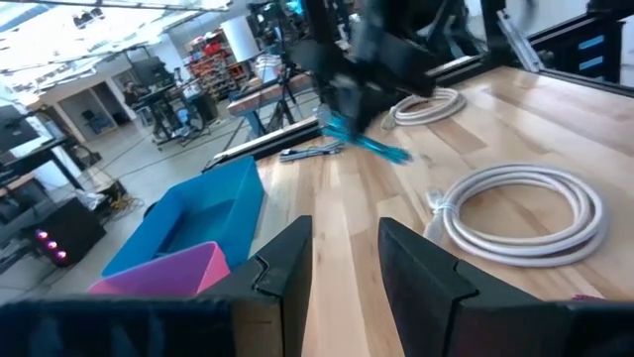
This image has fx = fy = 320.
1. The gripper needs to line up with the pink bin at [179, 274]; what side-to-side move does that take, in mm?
left by 184
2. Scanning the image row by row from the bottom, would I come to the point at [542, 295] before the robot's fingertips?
yes
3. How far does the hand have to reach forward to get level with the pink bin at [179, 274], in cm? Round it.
24
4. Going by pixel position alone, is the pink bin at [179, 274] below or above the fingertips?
below
